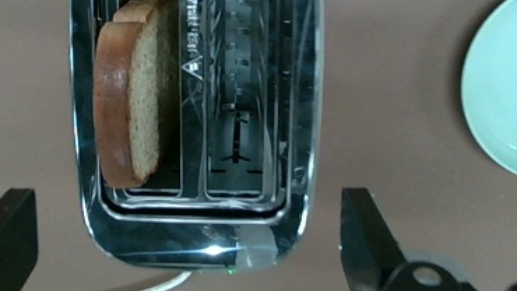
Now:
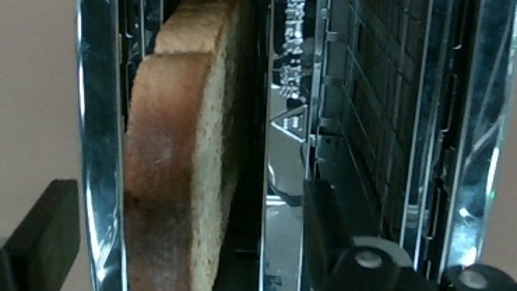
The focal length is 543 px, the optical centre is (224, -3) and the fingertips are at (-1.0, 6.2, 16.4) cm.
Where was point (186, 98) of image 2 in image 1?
[126, 42]
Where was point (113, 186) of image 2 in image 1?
[90, 110]
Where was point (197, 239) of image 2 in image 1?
[135, 125]
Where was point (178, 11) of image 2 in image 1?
[127, 4]
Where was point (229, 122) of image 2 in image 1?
[161, 76]
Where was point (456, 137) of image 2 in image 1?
[289, 74]
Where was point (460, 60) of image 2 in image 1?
[289, 29]
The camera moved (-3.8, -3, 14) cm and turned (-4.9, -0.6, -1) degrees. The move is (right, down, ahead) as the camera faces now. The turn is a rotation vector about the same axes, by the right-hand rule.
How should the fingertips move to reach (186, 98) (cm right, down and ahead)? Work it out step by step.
Match in image 1: (126, 42)
Lens distortion: small
Corrected for the turn = (126, 42) rotated by (4.9, 0.6, 1) degrees = (132, -6)
Disparity in y = -6 - 98 = -104 px
Pixels from centre = -6 - (-3) = -3 px
Depth = (focal length * move down - pixels from centre * move ahead) / disparity = (543 * (-3) - (-3) * 14) / (-104) = (-1629 - (-42)) / (-104) = -1587 / (-104) = 15.3 cm
Right of the camera = (x - centre x) * depth / focal length = (186 - 224) * 15.3 / 543 = -1.1 cm
Down from the camera = (y - centre y) * depth / focal length = (98 - (-3)) * 15.3 / 543 = 2.8 cm
Offset = (right, down, depth) - fingertips = (-1.1, 2.8, 15.3) - (-1.0, 6.2, 16.4) = (-0.1, -3.4, -1.1) cm
Between the fingers? no
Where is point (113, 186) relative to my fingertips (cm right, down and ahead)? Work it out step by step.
Match in image 1: (90, 110)
Lens distortion: small
Corrected for the turn = (90, 110) rotated by (4.9, 0.6, 1) degrees = (96, 60)
Disparity in y = 60 - 186 = -126 px
Pixels from centre = 60 - (-3) = 63 px
Depth = (focal length * move down - pixels from centre * move ahead) / disparity = (543 * (-3) - 63 * 14) / (-126) = (-1629 - 882) / (-126) = -2511 / (-126) = 19.9 cm
Right of the camera = (x - centre x) * depth / focal length = (113 - 224) * 19.9 / 543 = -4.1 cm
Down from the camera = (y - centre y) * depth / focal length = (186 - (-3)) * 19.9 / 543 = 6.9 cm
Offset = (right, down, depth) - fingertips = (-4.1, 6.9, 19.9) - (-1.0, 6.2, 16.4) = (-3.1, 0.7, 3.5) cm
Between the fingers? no
